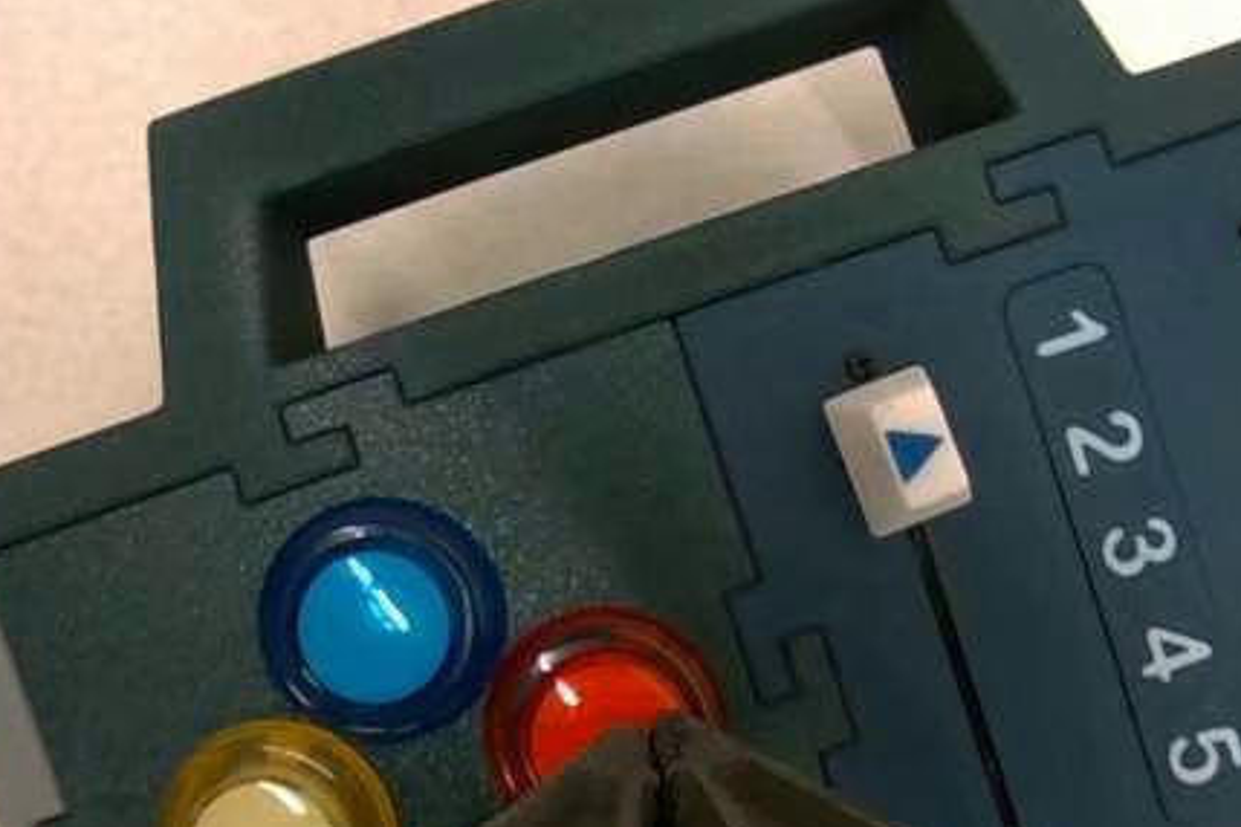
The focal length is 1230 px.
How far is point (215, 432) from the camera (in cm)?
16.5
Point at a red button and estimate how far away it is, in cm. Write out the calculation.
Pixel: (600, 672)
Edges: (486, 726), (689, 648)
Size in the image = sqrt((689 - 486)^2 + (726 - 648)^2) = 217 px
Actual size: about 2.9 cm
Distance = focal length * actual size / size in the image = 1230 * 2.9 / 217 = 16.4 cm
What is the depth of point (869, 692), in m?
0.17
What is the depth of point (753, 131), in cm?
25.2
